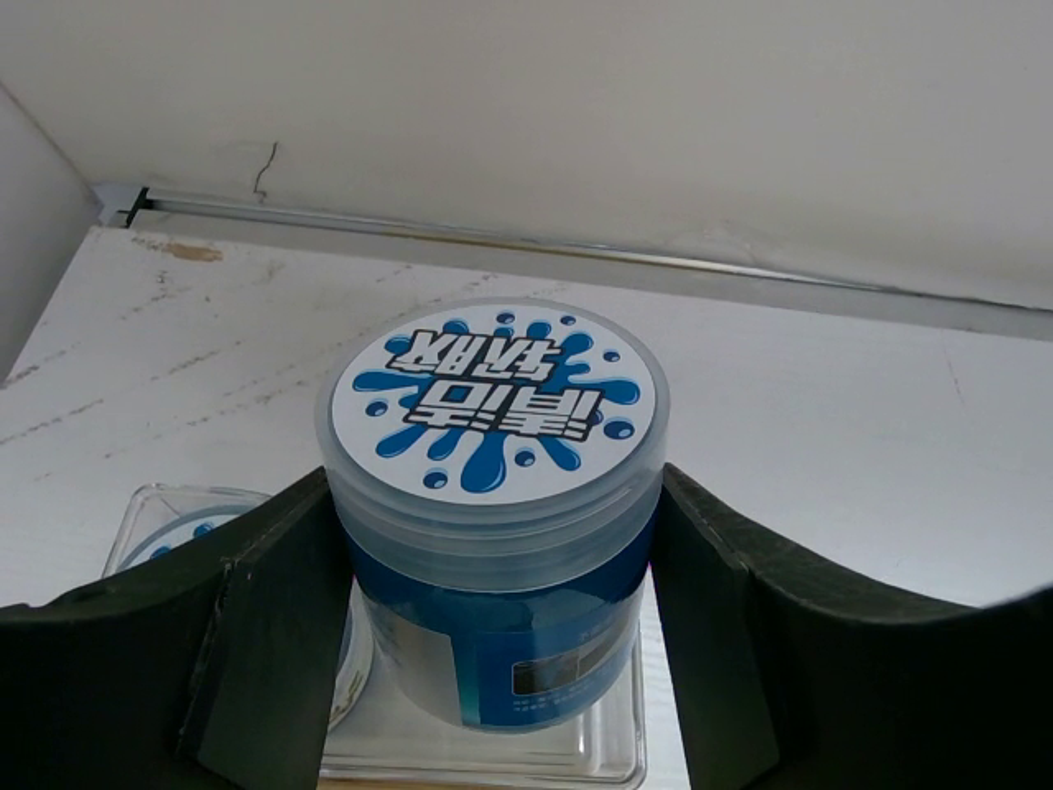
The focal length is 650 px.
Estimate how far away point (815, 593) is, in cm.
7.4
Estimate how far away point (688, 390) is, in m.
0.296
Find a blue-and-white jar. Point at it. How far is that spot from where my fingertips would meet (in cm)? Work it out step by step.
Where the fingertips would meet: at (505, 474), depth ≈ 14.9 cm
Blue-and-white jar: at (491, 432), depth ≈ 10.2 cm
Ahead = object depth − fingertip depth = 10.2 − 14.9 = -4.7 cm
Right of the fingertips ≈ 0.0 cm
Down from the fingertips ≈ -1.2 cm
Straight-line distance = √(ahead² + right² + down²) = √((-4.7)² + 0.0² + (-1.2)²) = 4.9 cm
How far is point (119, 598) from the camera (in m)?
0.072
